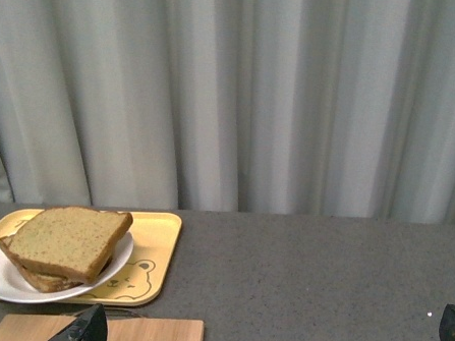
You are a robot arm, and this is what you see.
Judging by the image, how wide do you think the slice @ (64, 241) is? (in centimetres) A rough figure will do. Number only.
13

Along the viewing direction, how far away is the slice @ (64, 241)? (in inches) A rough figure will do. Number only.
20

